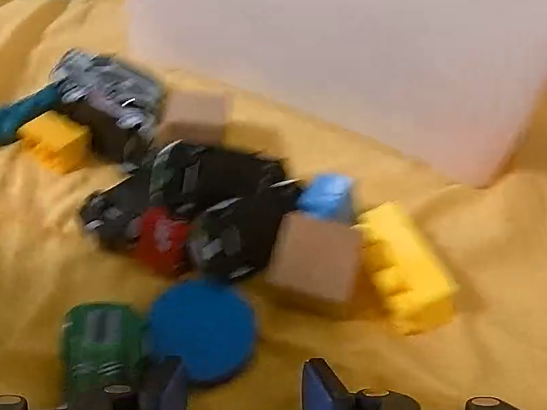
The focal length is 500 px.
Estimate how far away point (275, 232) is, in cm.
19.3
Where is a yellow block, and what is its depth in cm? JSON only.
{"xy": [414, 286], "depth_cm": 17.1}
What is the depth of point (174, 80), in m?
0.288
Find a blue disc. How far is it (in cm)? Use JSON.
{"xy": [204, 323], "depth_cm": 17.5}
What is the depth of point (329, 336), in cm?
18.0
